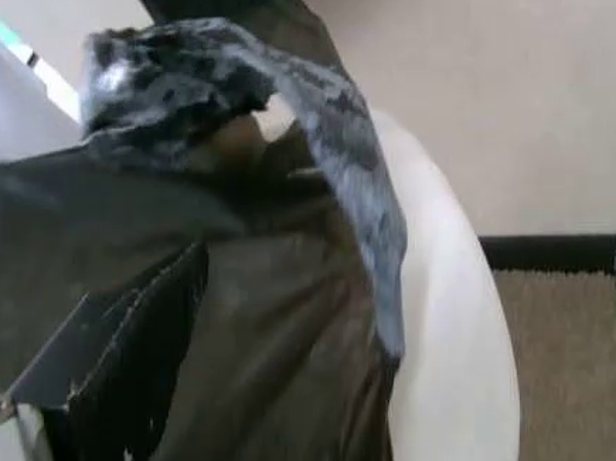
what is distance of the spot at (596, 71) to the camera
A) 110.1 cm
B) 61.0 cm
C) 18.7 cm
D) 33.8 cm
D)
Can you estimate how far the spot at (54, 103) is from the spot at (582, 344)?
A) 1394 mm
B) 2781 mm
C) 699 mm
A)
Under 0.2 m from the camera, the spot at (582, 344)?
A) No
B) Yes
A)
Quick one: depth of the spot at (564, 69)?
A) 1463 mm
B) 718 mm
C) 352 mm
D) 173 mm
C)
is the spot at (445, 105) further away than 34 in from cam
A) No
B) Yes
A)
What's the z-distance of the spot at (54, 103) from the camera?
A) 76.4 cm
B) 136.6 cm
B)
